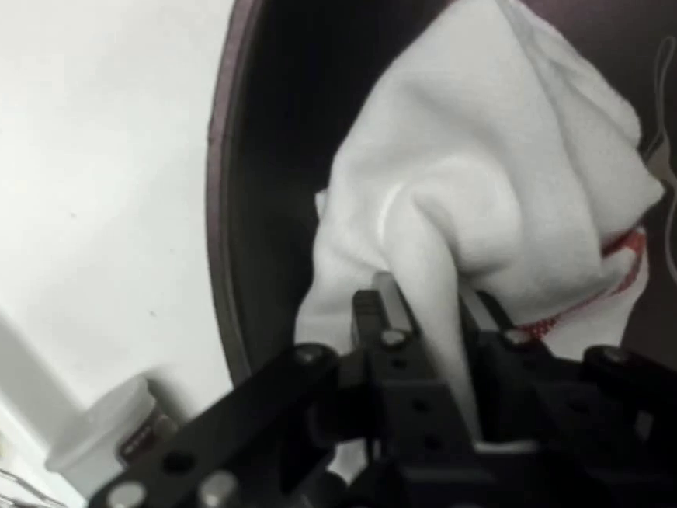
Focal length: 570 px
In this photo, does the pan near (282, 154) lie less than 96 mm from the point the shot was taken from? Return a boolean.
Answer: False
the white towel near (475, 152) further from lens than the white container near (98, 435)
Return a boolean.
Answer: False
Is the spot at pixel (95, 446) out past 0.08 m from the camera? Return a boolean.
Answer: True
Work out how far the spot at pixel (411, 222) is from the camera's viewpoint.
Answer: 15.1 cm.
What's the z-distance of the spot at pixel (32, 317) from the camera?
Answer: 22.9 cm.
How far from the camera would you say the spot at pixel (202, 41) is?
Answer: 19.1 cm.
